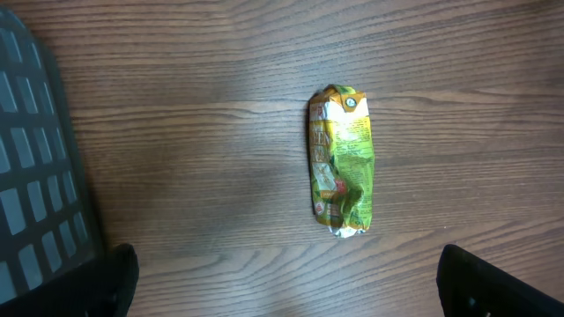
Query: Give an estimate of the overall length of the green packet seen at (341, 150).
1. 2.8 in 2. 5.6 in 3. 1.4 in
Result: 2
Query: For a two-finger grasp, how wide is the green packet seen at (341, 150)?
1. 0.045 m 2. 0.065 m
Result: 2
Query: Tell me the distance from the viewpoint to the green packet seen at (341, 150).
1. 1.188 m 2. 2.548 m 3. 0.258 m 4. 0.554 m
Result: 3
